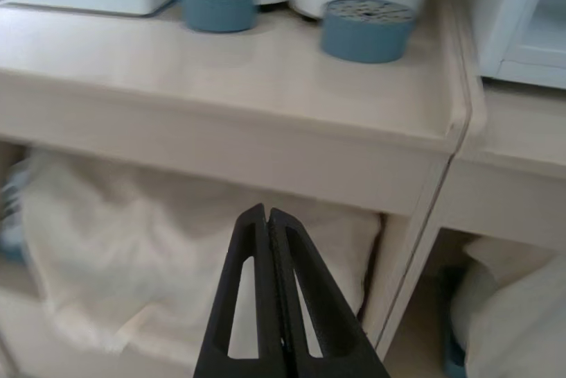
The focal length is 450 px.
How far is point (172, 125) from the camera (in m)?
0.52
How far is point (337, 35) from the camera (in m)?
0.58
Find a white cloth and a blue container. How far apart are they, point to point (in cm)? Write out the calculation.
White cloth: at (127, 224), depth ≈ 82.8 cm
Blue container: at (368, 23), depth ≈ 55.2 cm
Difference in the image plane ≈ 42.8 cm
Depth difference = 82.8 - 55.2 = 27.6 cm
Total distance = √(difference in the image plane² + depth difference²) = √(42.8² + 27.6²) = 50.9 cm
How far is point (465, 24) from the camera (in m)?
0.62
